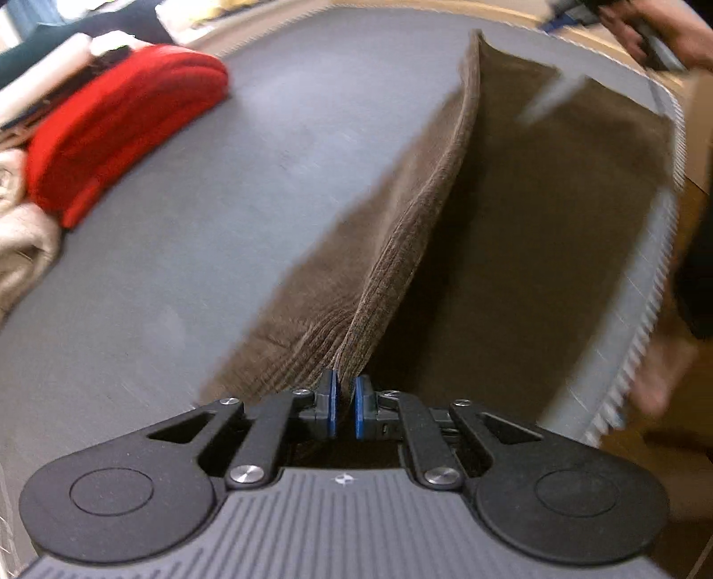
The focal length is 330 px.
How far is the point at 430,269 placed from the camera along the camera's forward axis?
1.100ft

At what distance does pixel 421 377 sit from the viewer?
28.4 cm

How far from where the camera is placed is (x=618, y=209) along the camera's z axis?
1.044 feet

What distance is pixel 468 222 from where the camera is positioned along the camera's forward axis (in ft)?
1.168

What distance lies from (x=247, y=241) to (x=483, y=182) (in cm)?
31.6

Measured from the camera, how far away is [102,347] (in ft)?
1.262

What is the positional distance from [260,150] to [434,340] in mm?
444

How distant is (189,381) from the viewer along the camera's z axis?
1.082 feet

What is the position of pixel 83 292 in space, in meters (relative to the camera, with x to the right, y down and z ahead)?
(-0.485, -0.008, 0.463)

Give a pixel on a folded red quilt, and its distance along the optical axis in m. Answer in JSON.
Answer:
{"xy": [116, 120], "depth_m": 0.524}

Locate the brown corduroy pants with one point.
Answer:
(401, 249)

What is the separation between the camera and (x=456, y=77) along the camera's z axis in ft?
1.792

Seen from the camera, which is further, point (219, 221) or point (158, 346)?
point (219, 221)

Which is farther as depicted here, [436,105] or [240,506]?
[436,105]

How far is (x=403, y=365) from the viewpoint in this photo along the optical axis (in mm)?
293

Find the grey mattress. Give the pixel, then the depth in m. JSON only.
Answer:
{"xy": [222, 222], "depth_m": 0.449}

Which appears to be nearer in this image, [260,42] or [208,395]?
[208,395]

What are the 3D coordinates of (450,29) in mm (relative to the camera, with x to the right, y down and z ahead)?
(311, -817, 729)

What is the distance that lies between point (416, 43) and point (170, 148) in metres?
0.686

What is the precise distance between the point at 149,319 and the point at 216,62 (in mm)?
669
